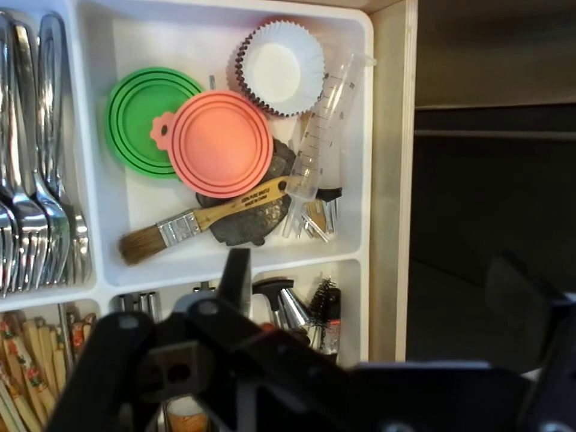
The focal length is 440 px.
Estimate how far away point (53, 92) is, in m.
0.322
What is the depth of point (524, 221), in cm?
64.3
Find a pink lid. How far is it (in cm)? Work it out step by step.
Position in the image: (215, 137)
Edges: (191, 98), (245, 191)
Span in the image = √((245 - 191)² + (191 - 98)²) = 108 px
True span ≈ 9.0 cm
Depth = focal length · true span / span in the image = 440 · 9.0 / 108 = 36.7 cm
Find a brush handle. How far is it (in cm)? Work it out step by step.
Position in the image: (271, 191)
Edges: (196, 221), (285, 186)
Span in the image = √((285 - 196)² + (221 - 186)²) = 96 px
True span ≈ 8.8 cm
Depth = focal length · true span / span in the image = 440 · 8.8 / 96 = 40.3 cm
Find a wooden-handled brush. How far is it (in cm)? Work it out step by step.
Position in the image: (156, 237)
Edges: (121, 253), (286, 177)
Span in the image = √((286 - 121)² + (253 - 177)²) = 182 px
True span ≈ 15.9 cm
Depth = focal length · true span / span in the image = 440 · 15.9 / 182 = 38.4 cm
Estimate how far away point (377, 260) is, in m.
0.423
